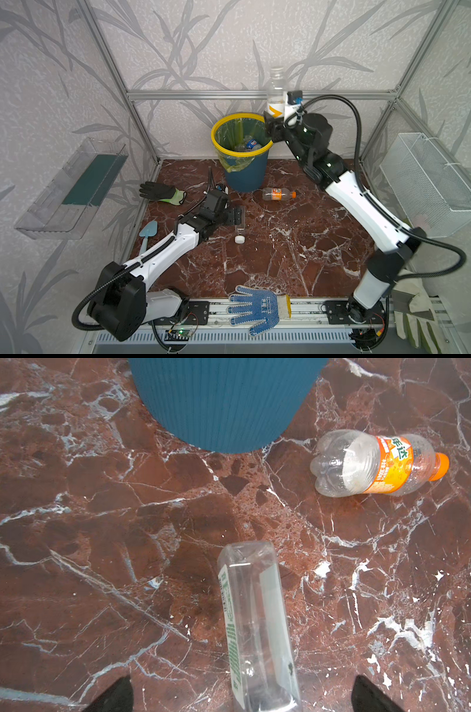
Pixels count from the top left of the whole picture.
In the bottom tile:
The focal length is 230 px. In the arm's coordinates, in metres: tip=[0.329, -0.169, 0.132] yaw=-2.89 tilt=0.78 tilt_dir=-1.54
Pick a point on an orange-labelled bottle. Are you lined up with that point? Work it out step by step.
Orange-labelled bottle: pixel (377, 463)
Where the gripper would land if it went straight down: (211, 661)
Offset right in the image ~ 0.151 m
Offset up in the image ~ 0.168 m
Image right, in the arm's axes = (cos(yaw), sin(yaw)) = (cos(-2.89), sin(-2.89)) = (-0.969, -0.249)
Image up, in the arm's axes = (-sin(yaw), cos(yaw)) = (0.249, -0.969)
Move = offset right * image right + offset up * image up = 0.151 * (-0.969, -0.249) + 0.168 * (0.249, -0.969) = (-0.104, -0.200) m
New position = tip + move = (0.329, -0.169) + (-0.104, -0.200) = (0.225, -0.369) m
Length of the move = sqrt((-0.104)**2 + (-0.200)**2) = 0.225 m
Lined up (within 0.02 m)? 0.225 >= 0.02, so no
